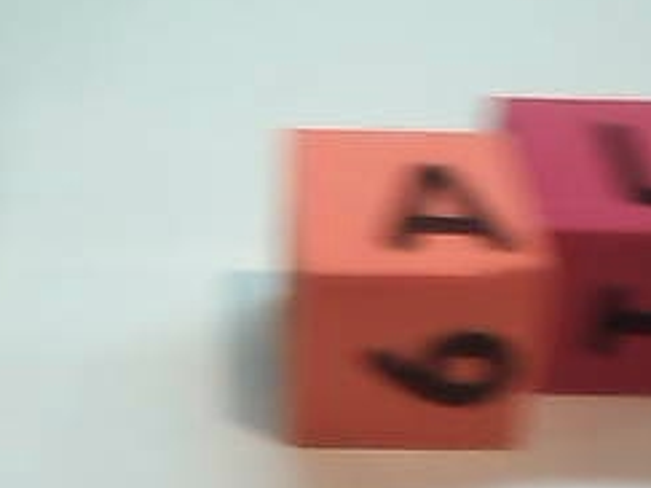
Prompt: Determine the physical width of one of the orange-magenta-yellow foam-like lettered blocks.
A. 9.5 centimeters
B. 5.3 centimeters
Response: B

Prompt: Tell me how far into the scene the orange-magenta-yellow foam-like lettered blocks sits, measured from the camera.
A. 24.0 centimeters
B. 42.2 centimeters
C. 74.2 centimeters
Response: A

